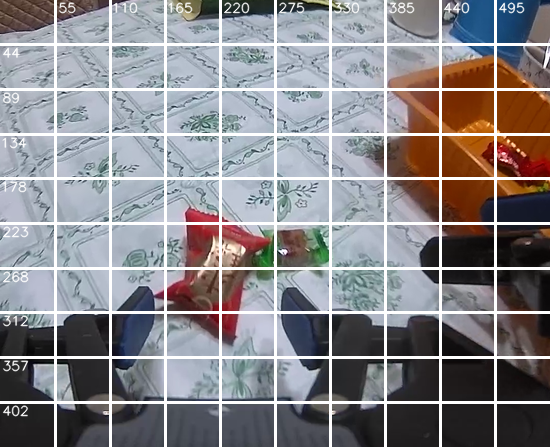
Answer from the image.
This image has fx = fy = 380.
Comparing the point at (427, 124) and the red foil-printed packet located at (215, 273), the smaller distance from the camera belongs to the red foil-printed packet located at (215, 273).
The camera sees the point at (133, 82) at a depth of thirteen inches.
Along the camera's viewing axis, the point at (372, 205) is eleven inches out.
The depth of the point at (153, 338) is eight inches.
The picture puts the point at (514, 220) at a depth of seven inches.
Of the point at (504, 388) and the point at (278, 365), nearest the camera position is the point at (504, 388).
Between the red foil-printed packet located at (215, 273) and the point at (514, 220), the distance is six inches.
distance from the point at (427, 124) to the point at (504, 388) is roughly nine inches
